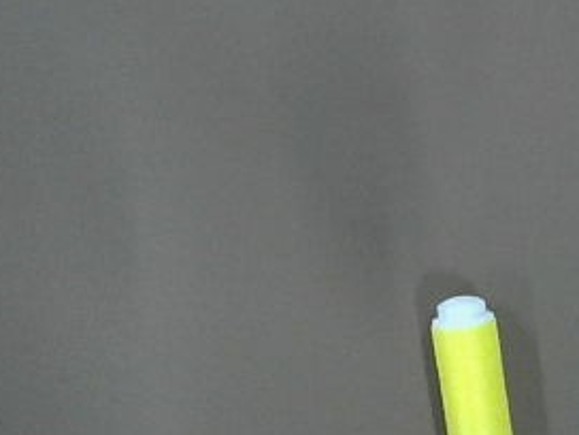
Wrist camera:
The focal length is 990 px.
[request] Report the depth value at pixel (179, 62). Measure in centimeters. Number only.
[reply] 26.0
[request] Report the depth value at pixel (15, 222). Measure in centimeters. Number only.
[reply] 27.4
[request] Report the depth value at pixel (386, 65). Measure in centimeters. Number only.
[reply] 24.8
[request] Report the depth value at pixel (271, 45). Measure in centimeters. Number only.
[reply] 25.4
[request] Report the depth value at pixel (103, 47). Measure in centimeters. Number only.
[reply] 26.4
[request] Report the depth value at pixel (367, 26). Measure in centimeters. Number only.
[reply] 24.8
